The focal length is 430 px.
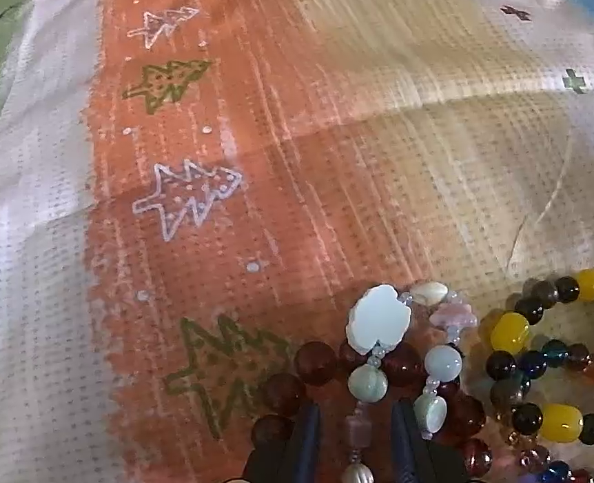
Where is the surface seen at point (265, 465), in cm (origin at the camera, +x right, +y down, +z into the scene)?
(-0.8, 4.6, 8.0)

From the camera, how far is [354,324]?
0.114m

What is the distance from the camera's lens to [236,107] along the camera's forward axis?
17.2 cm

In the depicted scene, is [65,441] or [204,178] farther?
[204,178]

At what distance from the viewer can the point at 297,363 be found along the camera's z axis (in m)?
0.121

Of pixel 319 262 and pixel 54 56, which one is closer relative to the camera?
pixel 319 262

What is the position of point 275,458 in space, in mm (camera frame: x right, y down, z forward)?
(-6, 46, 82)

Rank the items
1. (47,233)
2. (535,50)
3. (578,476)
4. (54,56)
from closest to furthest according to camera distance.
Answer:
(578,476), (47,233), (535,50), (54,56)

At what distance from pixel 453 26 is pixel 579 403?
0.186 meters

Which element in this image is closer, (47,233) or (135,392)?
(135,392)

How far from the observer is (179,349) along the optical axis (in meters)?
0.127

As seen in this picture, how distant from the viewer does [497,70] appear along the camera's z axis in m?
0.174

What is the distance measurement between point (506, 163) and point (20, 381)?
19.8cm

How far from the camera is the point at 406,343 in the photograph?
12.0cm

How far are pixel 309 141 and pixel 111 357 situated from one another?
105 mm

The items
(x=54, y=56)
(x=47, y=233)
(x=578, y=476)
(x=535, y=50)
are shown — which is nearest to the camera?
(x=578, y=476)

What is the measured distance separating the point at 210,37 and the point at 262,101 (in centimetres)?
6.2

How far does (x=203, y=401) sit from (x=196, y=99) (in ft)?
0.411

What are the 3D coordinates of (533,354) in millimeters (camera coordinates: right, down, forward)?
(74, 34, 115)

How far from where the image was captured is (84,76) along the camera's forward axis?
195 mm

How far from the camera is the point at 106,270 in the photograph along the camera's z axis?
0.141 metres

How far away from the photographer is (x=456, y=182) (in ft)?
0.483

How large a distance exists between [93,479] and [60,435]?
1.9 cm
